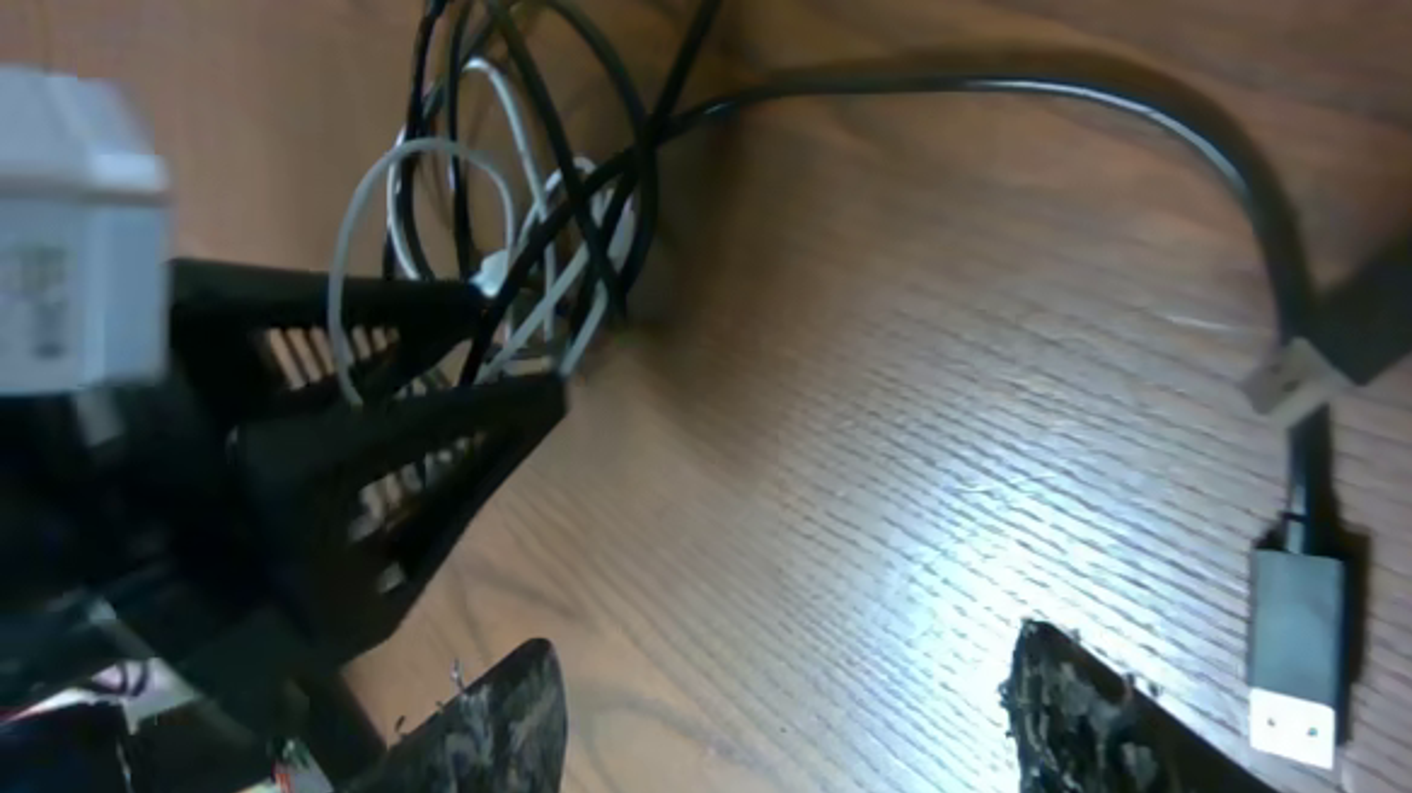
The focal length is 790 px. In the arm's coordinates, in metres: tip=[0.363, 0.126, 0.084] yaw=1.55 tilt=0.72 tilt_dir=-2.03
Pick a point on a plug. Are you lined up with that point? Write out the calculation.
Plug: pixel (1297, 656)
Where the gripper would land, going straight down: (1043, 545)
Gap right in the image: about 0.047 m
Gap up in the image: about -0.010 m
Image right, in the arm's axes = (cos(yaw), sin(yaw)) = (cos(1.55), sin(1.55)) = (0.021, 1.000)
Image up, in the arm's axes = (-sin(yaw), cos(yaw)) = (-1.000, 0.021)
Move = gap right * image right + gap up * image up = 0.047 * (0.021, 1.000) + (-0.010) * (-1.000, 0.021) = (0.011, 0.047) m
New position = tip + move = (0.363, 0.126) + (0.011, 0.047) = (0.374, 0.173) m
Distance to move = sqrt(0.011^2 + 0.047^2) = 0.048 m
Lined up (within 0.02 m)? 0.048 >= 0.02, so no
